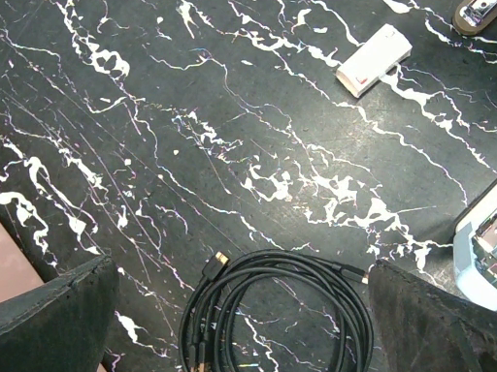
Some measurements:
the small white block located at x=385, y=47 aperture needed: 2.8 cm
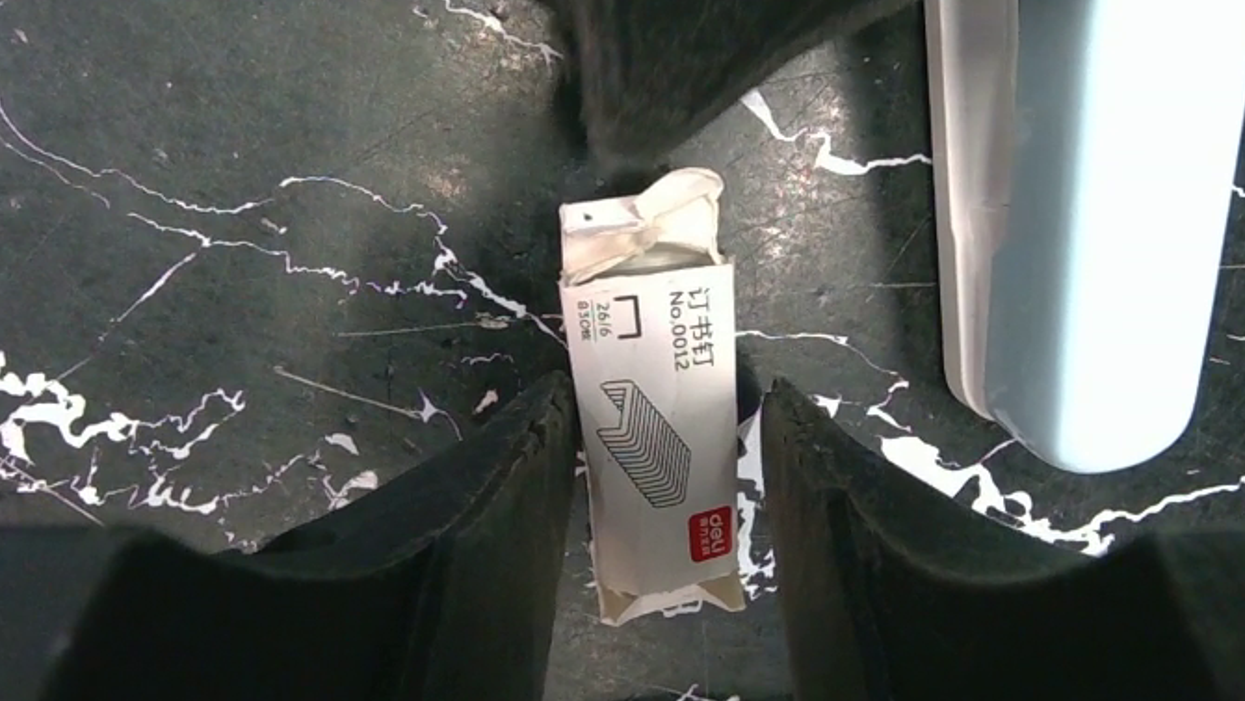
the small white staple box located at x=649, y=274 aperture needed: 2.6 cm
